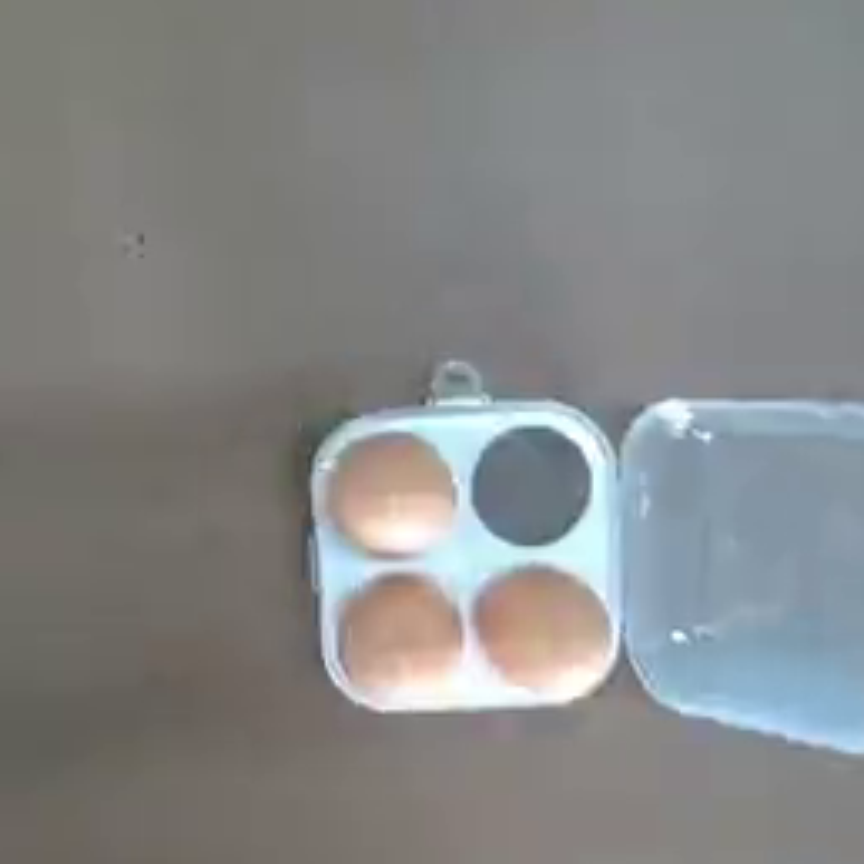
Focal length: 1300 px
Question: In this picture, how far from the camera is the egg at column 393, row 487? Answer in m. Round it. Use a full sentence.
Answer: The depth of the egg at column 393, row 487 is 0.43m.

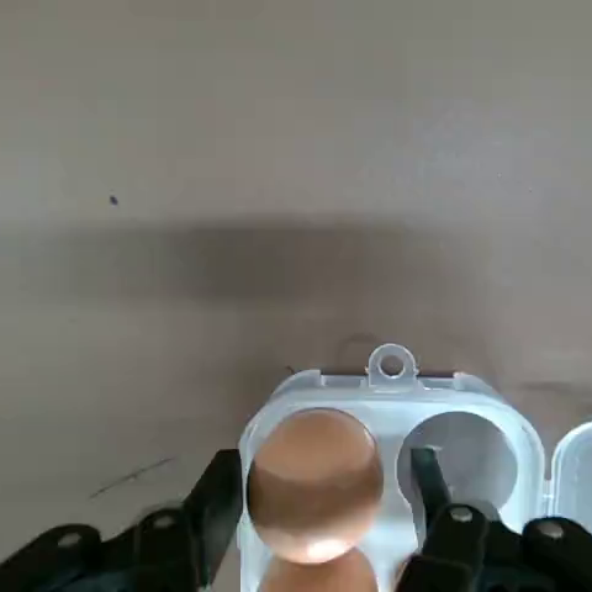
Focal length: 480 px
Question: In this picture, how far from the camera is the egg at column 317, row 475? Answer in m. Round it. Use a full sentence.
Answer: The depth of the egg at column 317, row 475 is 0.14m.

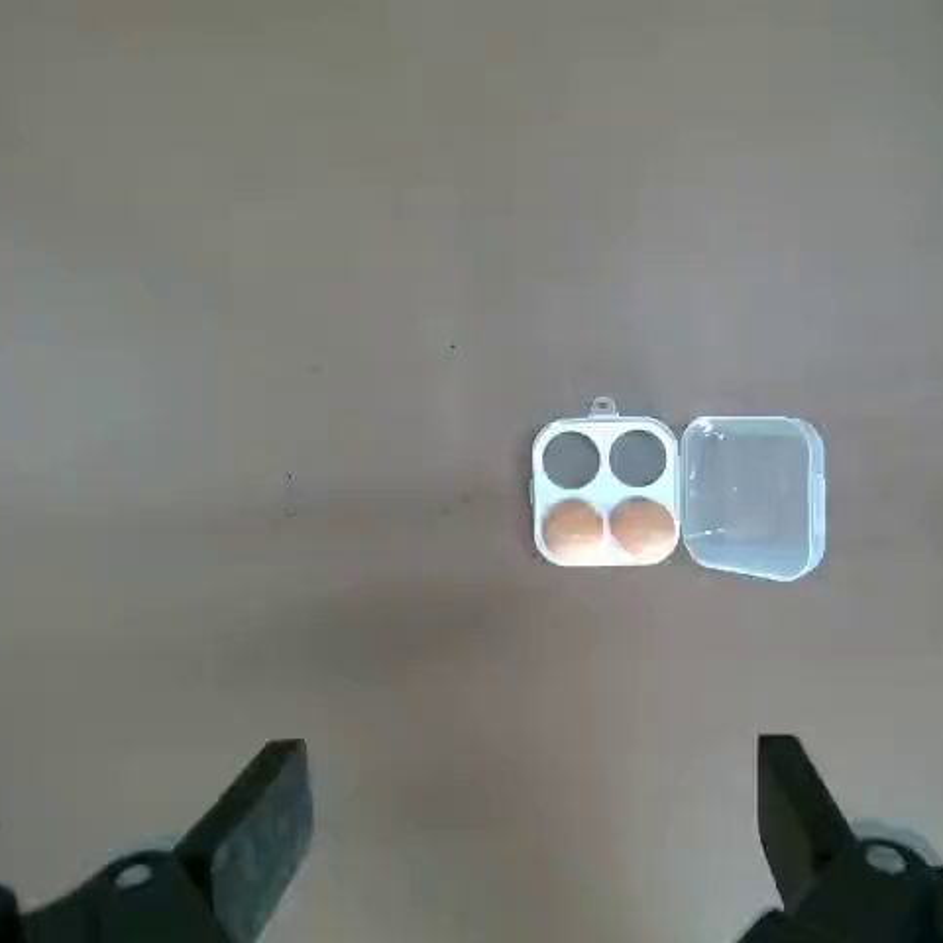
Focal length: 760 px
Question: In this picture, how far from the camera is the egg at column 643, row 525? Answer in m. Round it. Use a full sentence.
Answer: The depth of the egg at column 643, row 525 is 0.52m.

